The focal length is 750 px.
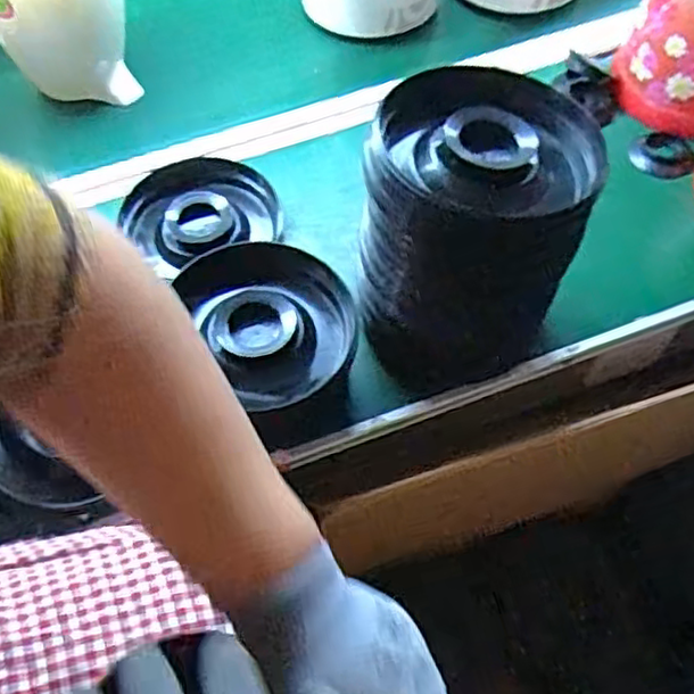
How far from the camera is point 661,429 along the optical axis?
83.9cm

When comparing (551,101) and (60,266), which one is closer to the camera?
(60,266)

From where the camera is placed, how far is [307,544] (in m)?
0.346

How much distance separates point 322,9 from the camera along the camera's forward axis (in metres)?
0.944

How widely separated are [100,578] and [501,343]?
371 mm

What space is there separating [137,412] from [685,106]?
69.3 centimetres

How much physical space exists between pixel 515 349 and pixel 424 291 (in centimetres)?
11.5

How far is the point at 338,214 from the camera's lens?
73.2 cm

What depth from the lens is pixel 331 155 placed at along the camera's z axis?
793mm

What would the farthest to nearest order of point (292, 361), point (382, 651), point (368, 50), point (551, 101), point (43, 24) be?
point (368, 50), point (43, 24), point (292, 361), point (551, 101), point (382, 651)

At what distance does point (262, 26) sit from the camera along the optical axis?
1047 mm

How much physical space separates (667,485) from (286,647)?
647 mm

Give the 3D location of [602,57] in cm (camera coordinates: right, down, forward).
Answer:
(28.2, -32.3, 85.9)

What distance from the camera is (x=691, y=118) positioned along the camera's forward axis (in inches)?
31.24

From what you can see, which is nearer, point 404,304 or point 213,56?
point 404,304

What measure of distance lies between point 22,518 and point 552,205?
17.83 inches

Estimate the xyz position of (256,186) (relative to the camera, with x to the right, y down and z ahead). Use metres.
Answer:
(-0.090, -0.158, 0.728)

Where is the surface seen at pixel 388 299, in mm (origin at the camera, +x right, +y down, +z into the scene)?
(32, -38, 598)

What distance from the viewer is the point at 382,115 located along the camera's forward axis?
0.537m

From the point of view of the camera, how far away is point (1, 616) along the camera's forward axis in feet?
1.445

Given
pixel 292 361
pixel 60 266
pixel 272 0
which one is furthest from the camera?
pixel 272 0

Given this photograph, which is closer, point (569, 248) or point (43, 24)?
point (569, 248)

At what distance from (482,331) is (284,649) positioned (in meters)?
0.376
